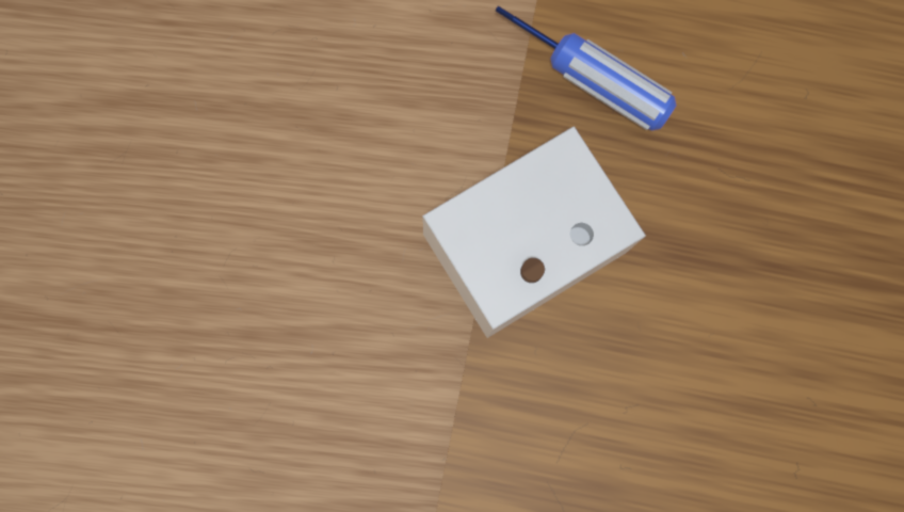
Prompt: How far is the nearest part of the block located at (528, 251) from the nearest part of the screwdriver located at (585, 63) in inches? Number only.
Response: 1.2

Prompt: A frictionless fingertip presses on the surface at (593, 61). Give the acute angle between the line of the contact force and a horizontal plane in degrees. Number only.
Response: 82

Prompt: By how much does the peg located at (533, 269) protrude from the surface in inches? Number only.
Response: 0.3

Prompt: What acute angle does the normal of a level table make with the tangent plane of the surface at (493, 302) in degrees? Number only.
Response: 90

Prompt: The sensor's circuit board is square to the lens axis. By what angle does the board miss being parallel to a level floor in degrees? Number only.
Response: 10

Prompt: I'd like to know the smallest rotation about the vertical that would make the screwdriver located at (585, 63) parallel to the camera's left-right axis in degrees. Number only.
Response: 34

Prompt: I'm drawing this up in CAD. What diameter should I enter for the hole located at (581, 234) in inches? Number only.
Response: 0.4

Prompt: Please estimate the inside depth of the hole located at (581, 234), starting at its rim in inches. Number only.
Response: 0.4

